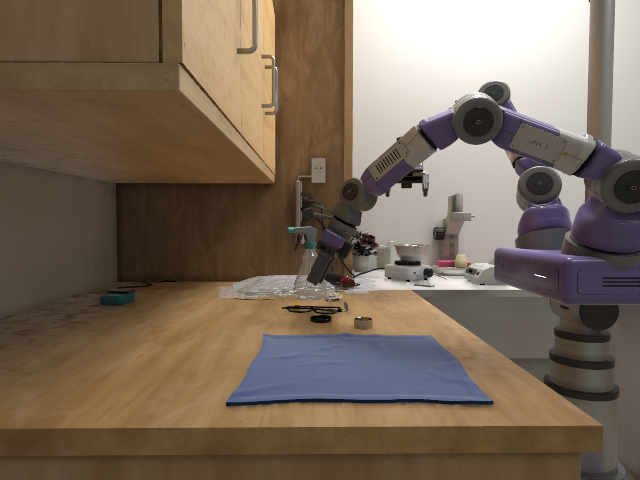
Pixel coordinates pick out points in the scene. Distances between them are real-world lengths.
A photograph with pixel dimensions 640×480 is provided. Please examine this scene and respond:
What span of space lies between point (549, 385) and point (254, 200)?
109.2cm

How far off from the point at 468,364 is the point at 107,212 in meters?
1.341

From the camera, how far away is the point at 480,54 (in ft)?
6.755

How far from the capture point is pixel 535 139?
2.965ft

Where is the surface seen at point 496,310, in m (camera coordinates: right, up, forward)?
(0.799, -0.319, 2.064)

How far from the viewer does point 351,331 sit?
3.034 feet

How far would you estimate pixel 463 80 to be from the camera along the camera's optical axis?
2063 millimetres

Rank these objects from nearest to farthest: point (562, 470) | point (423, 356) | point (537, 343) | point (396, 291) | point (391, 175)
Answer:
point (562, 470) < point (423, 356) < point (391, 175) < point (396, 291) < point (537, 343)

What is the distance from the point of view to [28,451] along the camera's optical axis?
0.492m

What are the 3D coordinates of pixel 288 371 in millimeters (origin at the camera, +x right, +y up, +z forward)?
(-46, -192, 667)

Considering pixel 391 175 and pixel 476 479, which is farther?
pixel 391 175

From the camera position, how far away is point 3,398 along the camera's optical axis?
0.574 meters

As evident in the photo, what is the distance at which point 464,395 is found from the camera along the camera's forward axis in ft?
1.889

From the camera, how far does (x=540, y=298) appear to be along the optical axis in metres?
2.065

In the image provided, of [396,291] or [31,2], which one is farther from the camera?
[396,291]

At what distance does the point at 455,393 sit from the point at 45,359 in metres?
0.634

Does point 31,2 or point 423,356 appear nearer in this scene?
point 31,2

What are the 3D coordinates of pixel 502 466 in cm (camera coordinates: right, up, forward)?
(20.2, -25.1, 50.6)

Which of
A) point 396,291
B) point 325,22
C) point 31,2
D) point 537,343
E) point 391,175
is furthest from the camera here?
point 537,343

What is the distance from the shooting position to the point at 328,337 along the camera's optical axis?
861 millimetres

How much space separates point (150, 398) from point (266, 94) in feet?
3.255

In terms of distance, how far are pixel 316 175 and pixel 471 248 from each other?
0.878 meters

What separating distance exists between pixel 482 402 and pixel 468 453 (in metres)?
0.070
